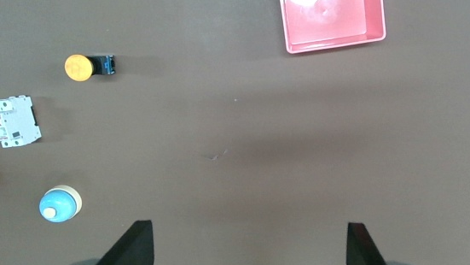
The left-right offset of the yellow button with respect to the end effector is 10.6 in left.
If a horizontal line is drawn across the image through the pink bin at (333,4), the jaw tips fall below it.
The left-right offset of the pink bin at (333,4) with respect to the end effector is 4.2 in right.
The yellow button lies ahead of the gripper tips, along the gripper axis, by 12.8 in.
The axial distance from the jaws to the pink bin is 15.2 in.
